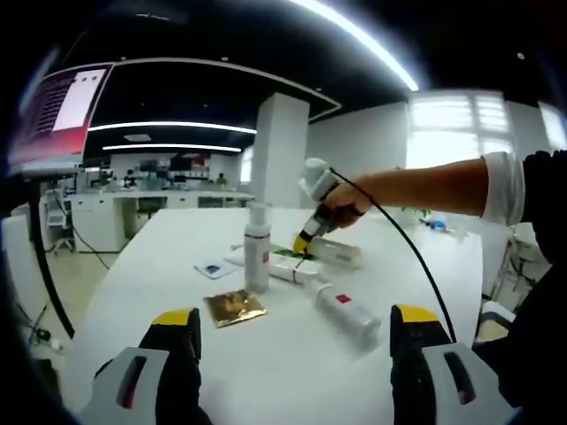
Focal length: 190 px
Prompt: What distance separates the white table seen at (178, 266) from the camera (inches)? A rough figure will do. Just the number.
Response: 11

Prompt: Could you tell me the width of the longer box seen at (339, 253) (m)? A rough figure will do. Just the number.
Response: 0.05

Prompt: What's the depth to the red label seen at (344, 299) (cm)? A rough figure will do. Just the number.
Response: 20

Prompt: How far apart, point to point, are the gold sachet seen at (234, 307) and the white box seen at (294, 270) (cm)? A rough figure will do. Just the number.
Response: 11

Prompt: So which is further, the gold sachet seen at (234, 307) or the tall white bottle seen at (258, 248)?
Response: tall white bottle

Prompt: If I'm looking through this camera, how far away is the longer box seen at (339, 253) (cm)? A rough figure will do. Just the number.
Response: 36

